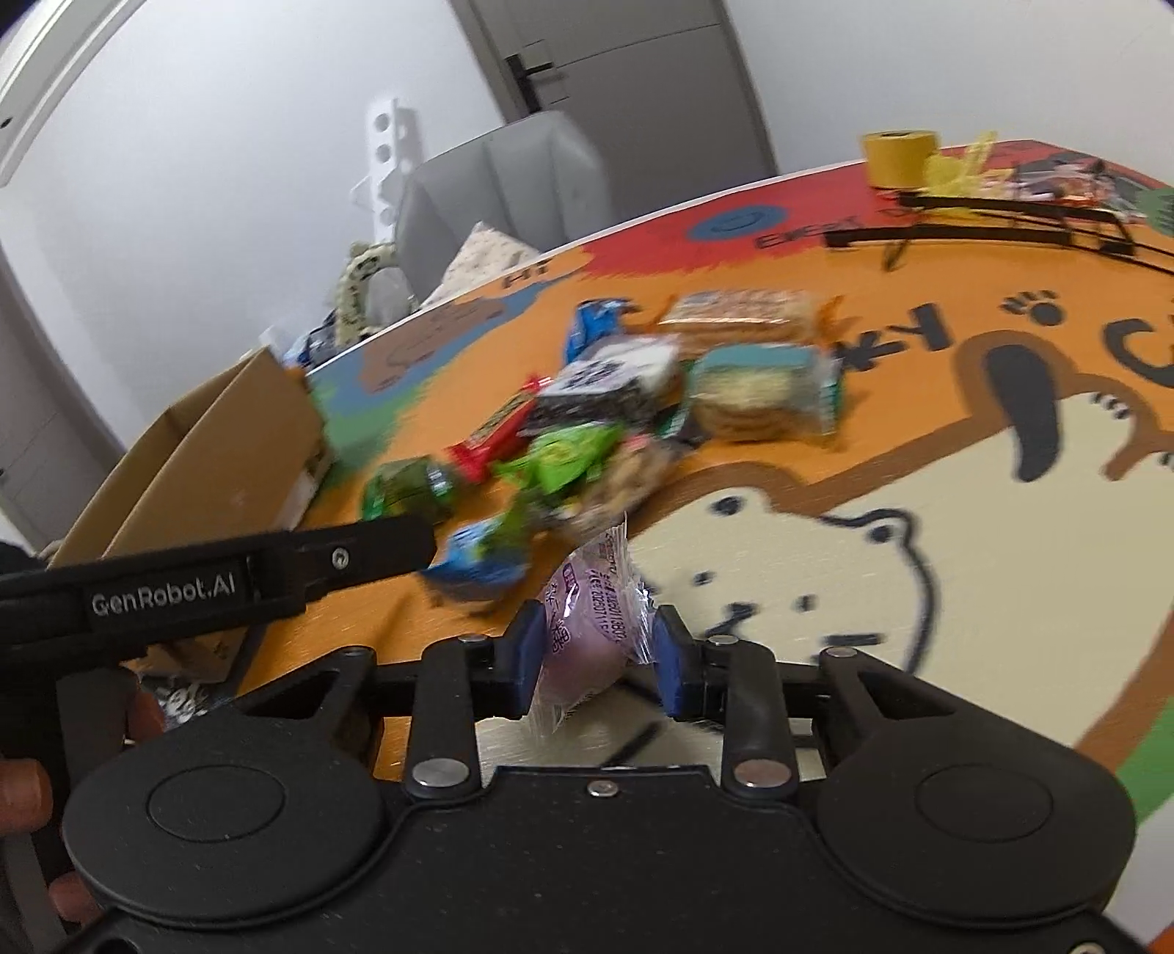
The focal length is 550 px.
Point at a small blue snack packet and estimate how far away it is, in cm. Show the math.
Position in the image: (596, 319)
Endpoints: (567, 337), (629, 302)
Size in the image = √((629 − 567)² + (337 − 302)²) = 71 px
Physical size ≈ 4.4 cm
Depth = focal length × physical size ÷ size in the image = 550 × 4.4 ÷ 71 = 34.1 cm
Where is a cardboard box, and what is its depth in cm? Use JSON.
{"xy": [238, 459], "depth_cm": 27.1}
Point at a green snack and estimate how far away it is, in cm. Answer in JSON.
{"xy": [417, 485], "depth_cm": 24.8}
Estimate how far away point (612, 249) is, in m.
0.494
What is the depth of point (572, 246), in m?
0.558
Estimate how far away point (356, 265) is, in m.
1.466
